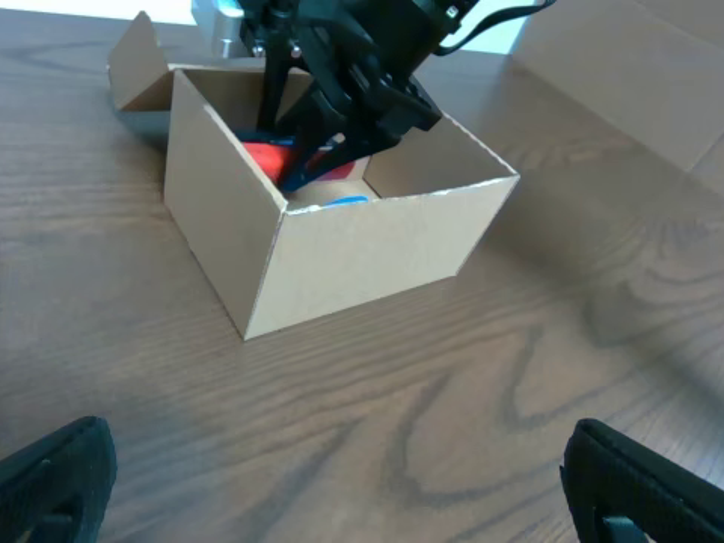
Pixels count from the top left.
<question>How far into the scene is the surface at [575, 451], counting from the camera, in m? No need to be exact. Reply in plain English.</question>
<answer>The camera is 0.09 metres from the surface at [575, 451].</answer>
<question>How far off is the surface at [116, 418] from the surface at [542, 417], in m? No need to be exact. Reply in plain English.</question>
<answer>That's roughly 0.26 metres.</answer>
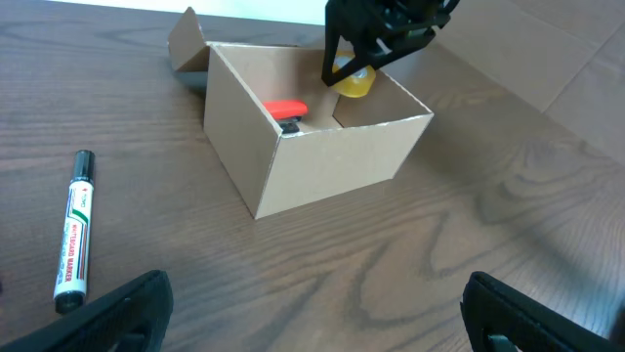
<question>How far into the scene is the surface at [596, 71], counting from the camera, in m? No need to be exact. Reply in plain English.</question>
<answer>The camera is 0.71 metres from the surface at [596, 71].</answer>
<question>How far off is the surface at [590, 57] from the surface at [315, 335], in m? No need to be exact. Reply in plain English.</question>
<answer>That's roughly 0.87 metres.</answer>
